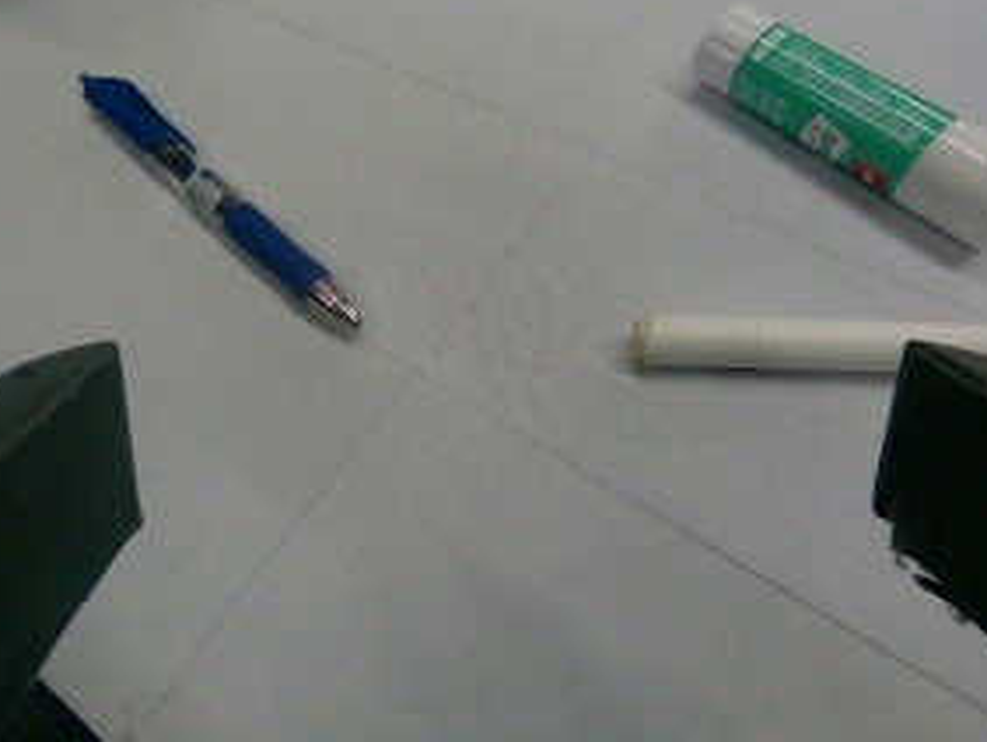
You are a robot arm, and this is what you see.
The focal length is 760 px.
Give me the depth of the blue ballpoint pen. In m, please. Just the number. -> 0.227
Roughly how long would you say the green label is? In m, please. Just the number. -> 0.055
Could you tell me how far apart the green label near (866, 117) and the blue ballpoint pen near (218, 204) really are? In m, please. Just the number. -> 0.185
